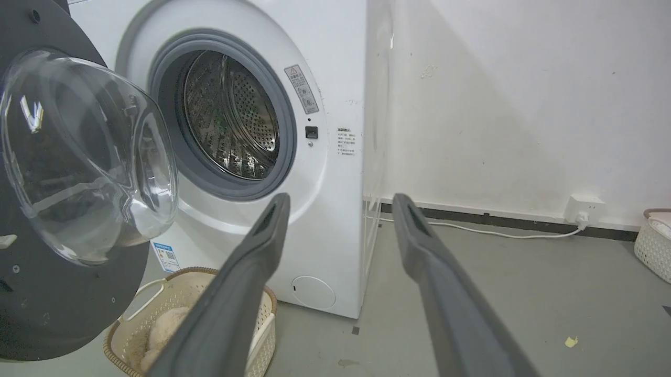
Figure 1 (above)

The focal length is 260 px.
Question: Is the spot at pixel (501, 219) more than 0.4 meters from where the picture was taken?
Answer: Yes

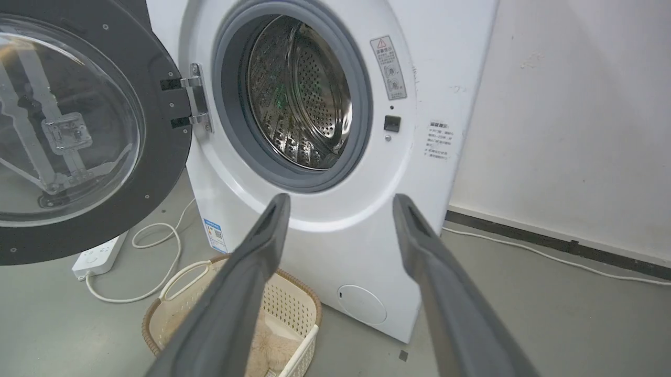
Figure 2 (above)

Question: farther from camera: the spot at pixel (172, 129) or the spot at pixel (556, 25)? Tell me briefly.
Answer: It would be the spot at pixel (556, 25).

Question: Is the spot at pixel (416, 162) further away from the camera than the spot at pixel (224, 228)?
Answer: No

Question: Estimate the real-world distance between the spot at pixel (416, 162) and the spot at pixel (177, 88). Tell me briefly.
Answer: They're about 0.467 meters apart.

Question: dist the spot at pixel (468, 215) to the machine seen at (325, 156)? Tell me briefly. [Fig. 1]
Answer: That's roughly 0.744 meters.

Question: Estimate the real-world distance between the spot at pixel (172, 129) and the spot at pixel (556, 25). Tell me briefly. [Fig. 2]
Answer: 0.902 meters

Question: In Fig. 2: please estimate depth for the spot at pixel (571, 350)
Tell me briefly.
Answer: Maybe 0.536 meters.

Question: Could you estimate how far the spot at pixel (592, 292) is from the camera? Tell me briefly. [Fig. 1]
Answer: Depth: 0.681 meters.

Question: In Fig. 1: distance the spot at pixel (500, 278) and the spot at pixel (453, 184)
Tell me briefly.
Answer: It comes to 0.343 meters.

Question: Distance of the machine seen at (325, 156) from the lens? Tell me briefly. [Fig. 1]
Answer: The depth is 0.466 meters.

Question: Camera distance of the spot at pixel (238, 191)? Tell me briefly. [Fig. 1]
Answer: 0.571 meters, roughly.

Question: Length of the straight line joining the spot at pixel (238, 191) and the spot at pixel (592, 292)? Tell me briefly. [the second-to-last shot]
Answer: Approximately 0.986 meters.

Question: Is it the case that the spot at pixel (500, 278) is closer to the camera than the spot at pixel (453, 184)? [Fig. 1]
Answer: Yes

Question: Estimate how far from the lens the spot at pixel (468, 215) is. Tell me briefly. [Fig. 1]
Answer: Estimated at 0.967 meters.

